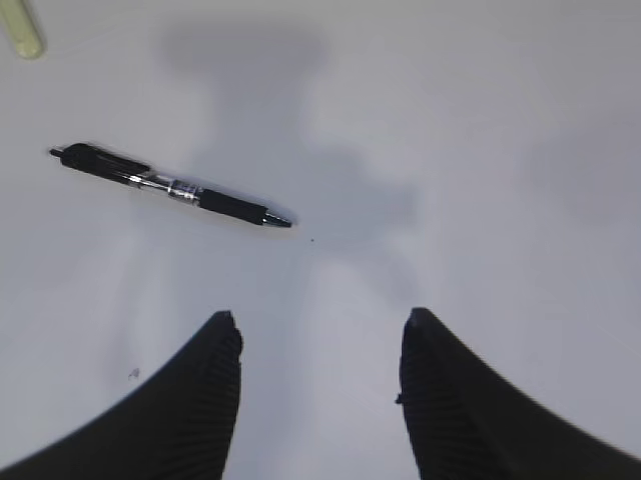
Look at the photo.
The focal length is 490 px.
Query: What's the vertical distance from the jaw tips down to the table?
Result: 0.166 m
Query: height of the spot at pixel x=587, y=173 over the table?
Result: 0.000 m
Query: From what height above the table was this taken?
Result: 0.288 m
